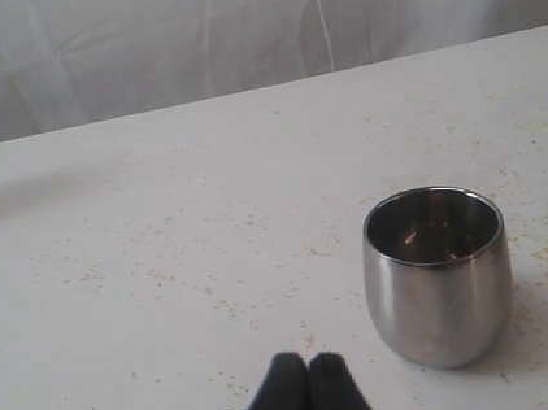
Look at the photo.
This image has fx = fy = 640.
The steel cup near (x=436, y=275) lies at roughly 28.2 cm from the camera.
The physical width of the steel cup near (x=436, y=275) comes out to 6.9 cm.
